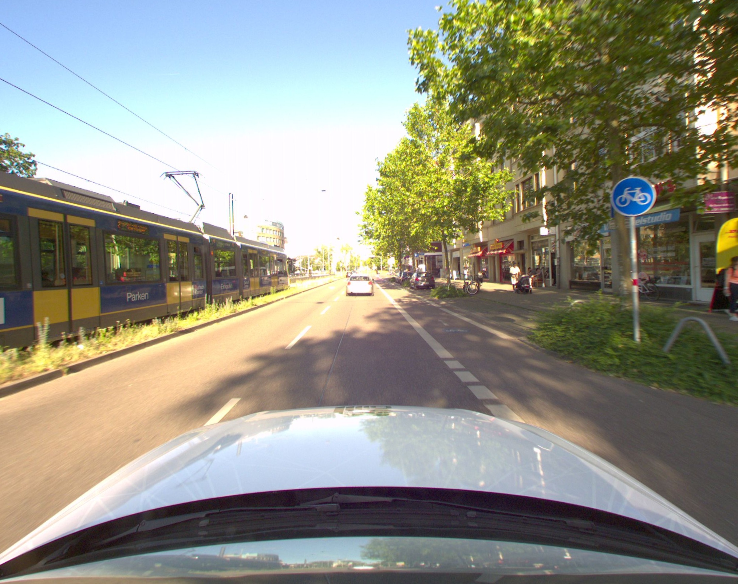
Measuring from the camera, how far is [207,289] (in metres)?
13.1

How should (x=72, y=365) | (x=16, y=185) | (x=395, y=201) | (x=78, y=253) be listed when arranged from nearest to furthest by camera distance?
(x=72, y=365) < (x=16, y=185) < (x=78, y=253) < (x=395, y=201)

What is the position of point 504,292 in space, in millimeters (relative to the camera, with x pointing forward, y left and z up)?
(21279, -7998, -21)

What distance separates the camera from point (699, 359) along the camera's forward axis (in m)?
5.02

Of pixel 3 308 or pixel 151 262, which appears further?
pixel 151 262

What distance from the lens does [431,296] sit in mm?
21466

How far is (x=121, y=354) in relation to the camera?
6.68m

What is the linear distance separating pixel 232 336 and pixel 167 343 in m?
1.44

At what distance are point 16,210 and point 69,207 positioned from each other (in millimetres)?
1108

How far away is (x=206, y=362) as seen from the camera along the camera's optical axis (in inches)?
248

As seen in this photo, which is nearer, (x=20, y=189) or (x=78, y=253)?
(x=20, y=189)

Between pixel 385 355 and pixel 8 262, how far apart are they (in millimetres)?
6620

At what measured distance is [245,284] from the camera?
56.6 feet

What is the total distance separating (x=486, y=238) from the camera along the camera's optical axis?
104 ft

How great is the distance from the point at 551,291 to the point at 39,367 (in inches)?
814

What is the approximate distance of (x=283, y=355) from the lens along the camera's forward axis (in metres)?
6.85

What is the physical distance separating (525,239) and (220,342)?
870 inches

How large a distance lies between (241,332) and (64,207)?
467cm

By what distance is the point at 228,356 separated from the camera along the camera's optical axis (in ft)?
22.3

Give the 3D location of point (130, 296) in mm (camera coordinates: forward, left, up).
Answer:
(8715, 6000, -102)

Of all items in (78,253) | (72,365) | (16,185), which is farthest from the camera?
(78,253)

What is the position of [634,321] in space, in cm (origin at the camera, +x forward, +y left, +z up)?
(617, -448, -48)

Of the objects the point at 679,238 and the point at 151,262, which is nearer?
the point at 151,262
